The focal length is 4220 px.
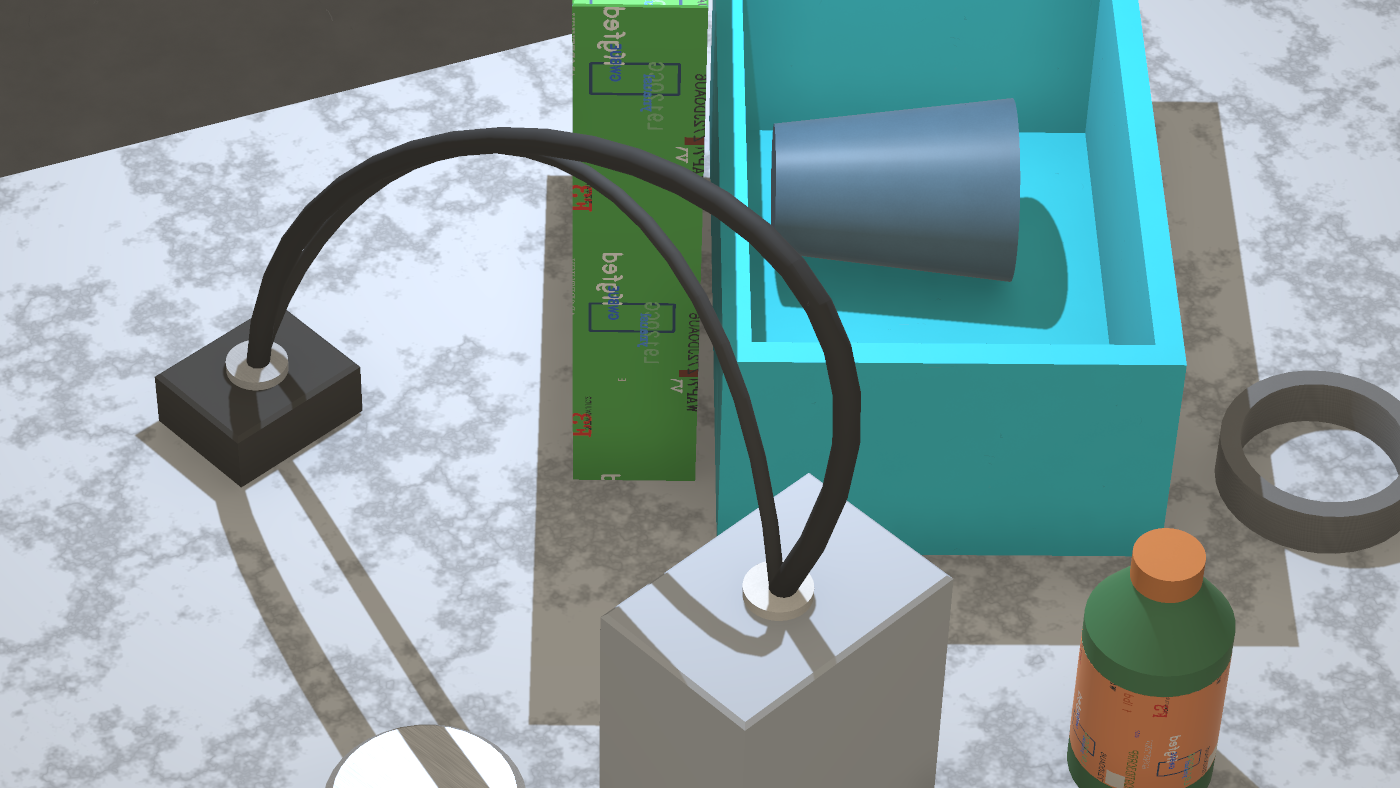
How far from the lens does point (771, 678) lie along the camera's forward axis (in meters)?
1.657

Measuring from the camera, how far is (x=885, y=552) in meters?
1.707

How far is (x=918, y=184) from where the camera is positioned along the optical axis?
197.0cm

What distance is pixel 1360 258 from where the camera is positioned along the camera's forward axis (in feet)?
6.723

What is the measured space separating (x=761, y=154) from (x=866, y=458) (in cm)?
27.8

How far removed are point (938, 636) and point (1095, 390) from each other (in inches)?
6.61

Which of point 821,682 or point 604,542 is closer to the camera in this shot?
point 821,682

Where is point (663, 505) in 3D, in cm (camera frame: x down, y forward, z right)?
(5.1, 192.1, -1.7)

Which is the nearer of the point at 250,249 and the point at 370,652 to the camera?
the point at 370,652

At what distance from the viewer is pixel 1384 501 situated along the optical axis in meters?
1.898

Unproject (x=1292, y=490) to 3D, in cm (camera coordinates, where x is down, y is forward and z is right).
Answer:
(4.4, 193.6, 27.2)

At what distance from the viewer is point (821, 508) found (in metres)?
1.636

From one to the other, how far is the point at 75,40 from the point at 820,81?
4.016 feet

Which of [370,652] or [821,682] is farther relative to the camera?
[370,652]

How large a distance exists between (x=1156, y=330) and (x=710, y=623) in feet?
0.909

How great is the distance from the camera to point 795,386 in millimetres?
1827

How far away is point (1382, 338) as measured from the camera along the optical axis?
200.9 cm

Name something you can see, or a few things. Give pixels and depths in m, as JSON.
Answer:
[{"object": "cup", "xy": [903, 188], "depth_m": 1.971}, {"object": "box", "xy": [614, 262], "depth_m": 1.836}]
